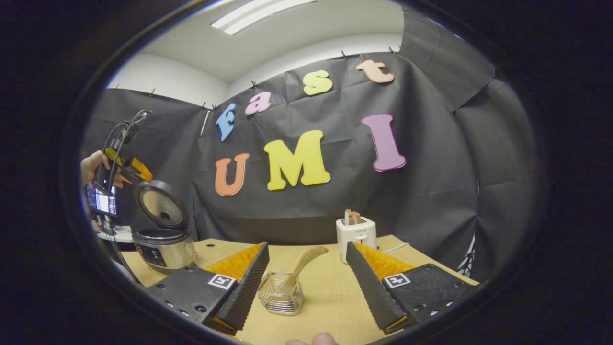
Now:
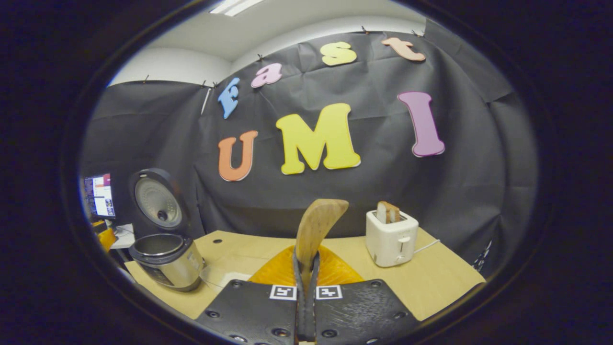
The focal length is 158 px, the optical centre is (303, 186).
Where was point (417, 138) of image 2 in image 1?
[378, 156]
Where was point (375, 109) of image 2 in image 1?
[343, 134]
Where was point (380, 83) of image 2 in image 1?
[350, 110]
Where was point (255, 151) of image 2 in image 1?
[246, 170]
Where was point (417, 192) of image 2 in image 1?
[382, 201]
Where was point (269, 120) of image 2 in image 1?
[258, 144]
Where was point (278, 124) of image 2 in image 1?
[265, 148]
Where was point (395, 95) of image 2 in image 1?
[360, 119]
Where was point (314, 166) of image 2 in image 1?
[293, 183]
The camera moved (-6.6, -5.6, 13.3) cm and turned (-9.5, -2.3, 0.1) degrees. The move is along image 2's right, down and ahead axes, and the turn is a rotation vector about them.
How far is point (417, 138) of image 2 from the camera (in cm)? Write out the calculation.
Match in image 1: (378, 156)
Lens distortion: too large to triangulate
Estimated depth ~ 44.6 cm
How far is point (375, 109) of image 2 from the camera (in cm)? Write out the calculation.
Match in image 1: (343, 134)
Lens distortion: too large to triangulate
Estimated depth ~ 51.0 cm
